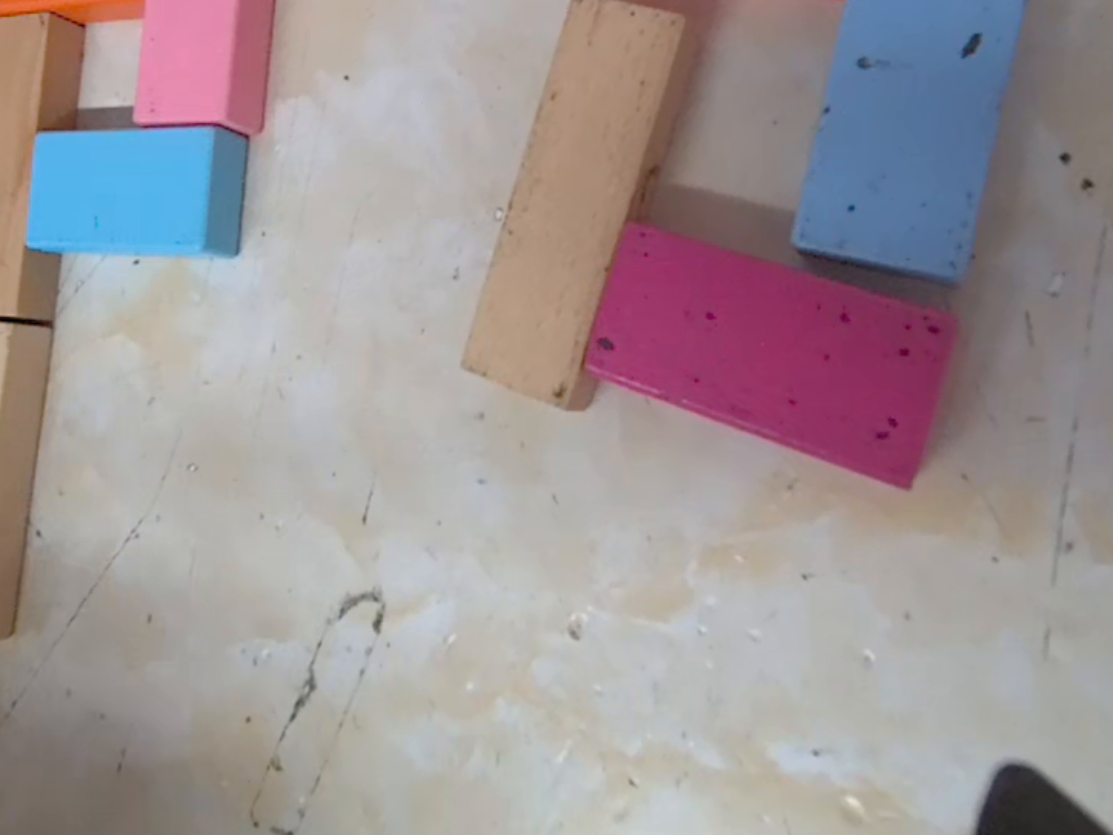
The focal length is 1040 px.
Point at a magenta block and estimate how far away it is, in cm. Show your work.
Location: (798, 360)
Edges: (601, 304), (937, 405)
Size in pixels = √((937 - 601)² + (405 - 304)²) = 351 px
True size ≈ 5.9 cm
Distance = focal length · true size / size in pixels = 1040 · 5.9 / 351 = 17.5 cm
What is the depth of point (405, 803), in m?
0.218
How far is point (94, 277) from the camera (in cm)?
27.1
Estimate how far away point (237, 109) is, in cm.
24.5
